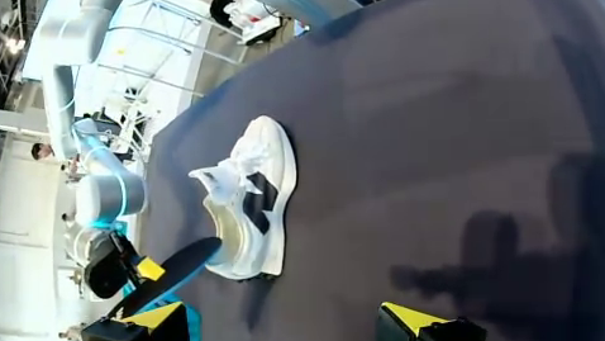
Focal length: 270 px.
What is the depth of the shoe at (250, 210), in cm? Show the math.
Actual size: about 22.7 cm
Opposite edges: (237, 141), (262, 273)
Size in the image = sqrt((262 - 237)^2 + (273 - 141)^2) = 134 px
Distance from the camera = focal length * actual size / size in the image = 270 * 22.7 / 134 = 45.7 cm
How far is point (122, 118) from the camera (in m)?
3.958
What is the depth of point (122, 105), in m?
4.008
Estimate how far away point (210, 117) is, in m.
0.727
